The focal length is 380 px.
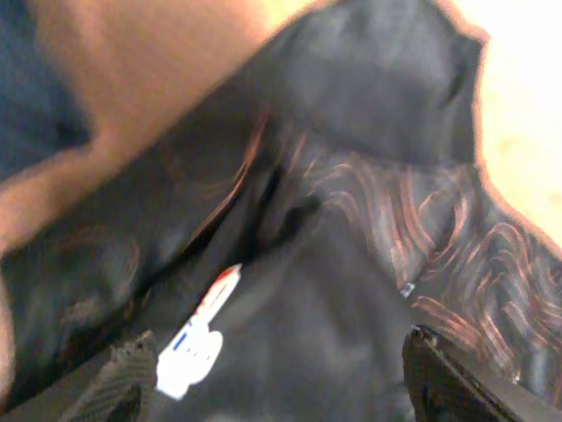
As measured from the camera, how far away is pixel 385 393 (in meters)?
0.245

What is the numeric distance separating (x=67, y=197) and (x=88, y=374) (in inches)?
4.16

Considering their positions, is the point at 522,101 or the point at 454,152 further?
the point at 522,101

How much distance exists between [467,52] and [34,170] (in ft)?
1.067

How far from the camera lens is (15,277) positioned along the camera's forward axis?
0.466 ft

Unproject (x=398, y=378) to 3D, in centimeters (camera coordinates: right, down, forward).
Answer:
(7.8, 11.1, 25.2)

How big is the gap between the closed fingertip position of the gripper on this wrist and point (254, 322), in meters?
0.105

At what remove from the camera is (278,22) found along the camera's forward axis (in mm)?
212

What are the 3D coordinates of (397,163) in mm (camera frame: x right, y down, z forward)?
(80, -33, 261)

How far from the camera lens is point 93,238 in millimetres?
157

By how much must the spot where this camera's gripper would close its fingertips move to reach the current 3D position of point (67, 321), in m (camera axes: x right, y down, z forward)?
(-0.084, 0.010, 0.055)

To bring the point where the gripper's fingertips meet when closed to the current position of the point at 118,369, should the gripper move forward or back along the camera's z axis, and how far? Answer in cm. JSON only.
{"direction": "back", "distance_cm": 2.0}

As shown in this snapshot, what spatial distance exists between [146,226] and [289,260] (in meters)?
0.079

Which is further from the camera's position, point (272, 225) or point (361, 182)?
point (361, 182)

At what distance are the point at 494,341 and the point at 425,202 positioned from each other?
0.475 feet

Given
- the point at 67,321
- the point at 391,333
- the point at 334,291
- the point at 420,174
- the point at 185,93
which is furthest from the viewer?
the point at 420,174

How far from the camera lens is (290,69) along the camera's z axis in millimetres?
216

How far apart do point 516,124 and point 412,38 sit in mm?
153

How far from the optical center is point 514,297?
1.111 ft

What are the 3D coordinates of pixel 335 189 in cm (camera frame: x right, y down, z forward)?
(3.3, -1.3, 23.0)

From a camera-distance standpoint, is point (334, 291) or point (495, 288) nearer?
point (334, 291)

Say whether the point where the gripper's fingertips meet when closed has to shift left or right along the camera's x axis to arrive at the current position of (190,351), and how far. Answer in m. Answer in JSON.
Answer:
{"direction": "left", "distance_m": 0.041}

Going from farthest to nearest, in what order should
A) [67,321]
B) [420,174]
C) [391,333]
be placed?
1. [420,174]
2. [391,333]
3. [67,321]

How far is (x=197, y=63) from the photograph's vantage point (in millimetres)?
185

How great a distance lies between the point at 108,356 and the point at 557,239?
45.0 cm

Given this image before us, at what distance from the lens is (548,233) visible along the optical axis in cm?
37.9

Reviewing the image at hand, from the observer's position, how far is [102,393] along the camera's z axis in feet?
0.225
